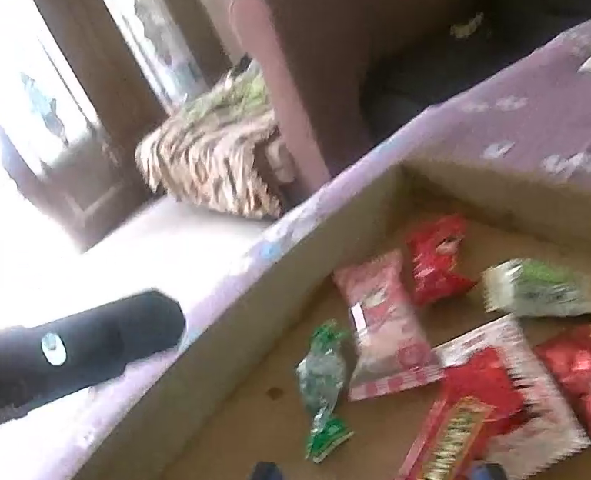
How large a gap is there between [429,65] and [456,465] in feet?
4.25

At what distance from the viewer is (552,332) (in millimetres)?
177

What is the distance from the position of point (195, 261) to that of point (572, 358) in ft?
6.24

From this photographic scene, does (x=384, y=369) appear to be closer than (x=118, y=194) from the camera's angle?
Yes

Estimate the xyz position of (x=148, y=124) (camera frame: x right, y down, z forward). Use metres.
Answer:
(-0.946, -0.772, 2.905)

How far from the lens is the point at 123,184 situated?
2.87 metres

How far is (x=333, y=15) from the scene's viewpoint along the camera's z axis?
1.21 m

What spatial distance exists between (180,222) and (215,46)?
143.8cm

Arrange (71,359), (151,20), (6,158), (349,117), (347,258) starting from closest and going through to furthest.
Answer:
(71,359)
(347,258)
(349,117)
(6,158)
(151,20)

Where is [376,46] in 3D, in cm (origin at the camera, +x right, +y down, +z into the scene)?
(21.3, -58.3, 131.5)

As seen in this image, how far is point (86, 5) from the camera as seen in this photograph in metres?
2.44

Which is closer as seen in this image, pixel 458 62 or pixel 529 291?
pixel 529 291

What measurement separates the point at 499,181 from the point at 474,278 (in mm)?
57

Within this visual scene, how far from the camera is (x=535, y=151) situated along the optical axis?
298 mm

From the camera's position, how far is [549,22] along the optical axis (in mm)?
1205

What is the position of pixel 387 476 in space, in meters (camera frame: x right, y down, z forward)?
(0.034, 0.090, 0.163)

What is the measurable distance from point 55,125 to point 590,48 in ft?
9.17

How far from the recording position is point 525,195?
228mm

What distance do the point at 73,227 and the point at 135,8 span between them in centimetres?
143.2

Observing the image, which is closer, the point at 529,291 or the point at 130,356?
the point at 130,356

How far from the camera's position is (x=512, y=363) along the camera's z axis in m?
0.17

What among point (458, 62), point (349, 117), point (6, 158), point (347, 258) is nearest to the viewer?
point (347, 258)

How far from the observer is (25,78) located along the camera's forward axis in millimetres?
2357
